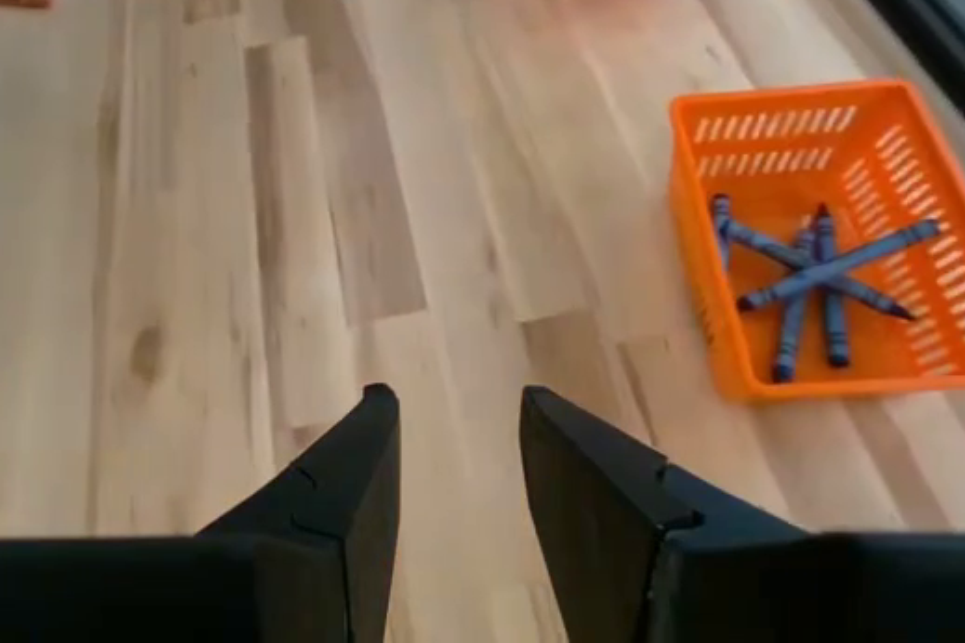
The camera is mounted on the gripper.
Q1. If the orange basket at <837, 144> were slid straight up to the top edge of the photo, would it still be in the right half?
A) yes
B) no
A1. A

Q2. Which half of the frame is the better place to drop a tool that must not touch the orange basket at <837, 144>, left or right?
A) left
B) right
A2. A

